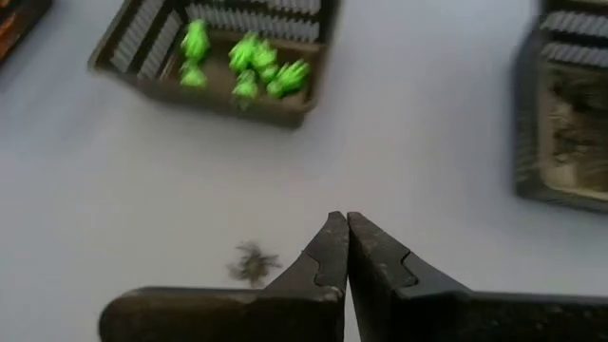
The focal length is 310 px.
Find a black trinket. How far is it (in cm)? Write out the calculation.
Position in the image: (253, 263)
Edge pixels: (244, 280), (262, 251)
Span in the image = sqrt((262 - 244)**2 + (280 - 251)**2) = 34 px
True span ~ 2.2 cm
Depth = focal length * true span / span in the image = 310 * 2.2 / 34 = 20.1 cm
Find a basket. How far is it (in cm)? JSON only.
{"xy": [218, 95], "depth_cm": 20.9}
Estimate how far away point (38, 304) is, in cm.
20.1
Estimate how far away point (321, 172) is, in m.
0.23
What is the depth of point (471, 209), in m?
0.22
